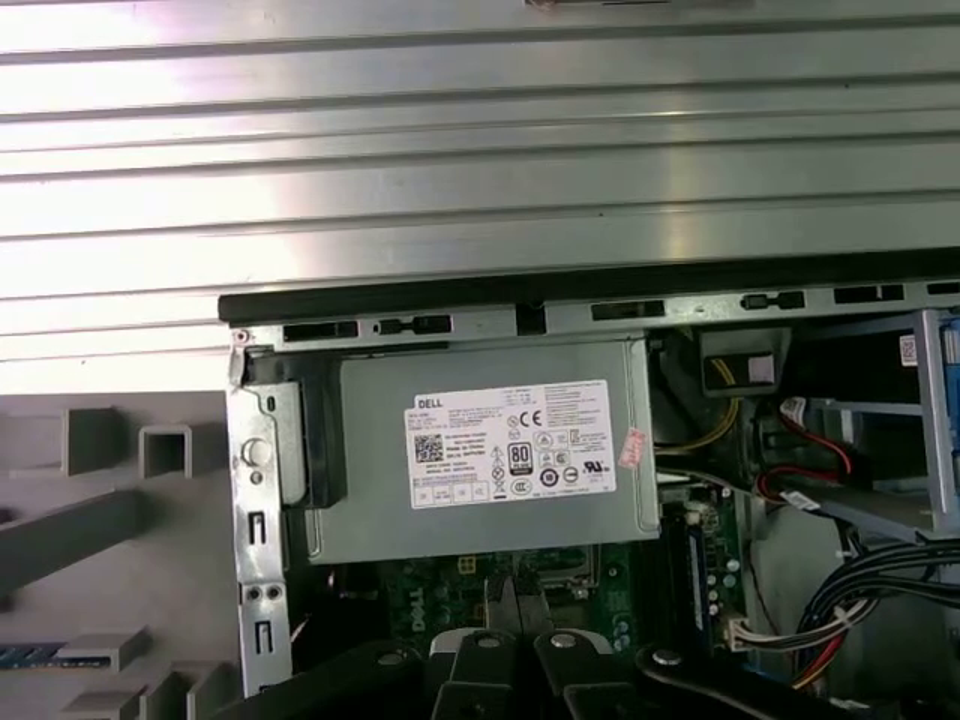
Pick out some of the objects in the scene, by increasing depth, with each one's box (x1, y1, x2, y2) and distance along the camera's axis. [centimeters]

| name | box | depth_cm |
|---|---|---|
| silver power supply unit | [310, 340, 658, 562] | 22.4 |
| black cable bundle | [796, 540, 960, 686] | 30.6 |
| green circuit board | [681, 488, 746, 650] | 35.9 |
| green circuit board | [380, 544, 636, 652] | 36.1 |

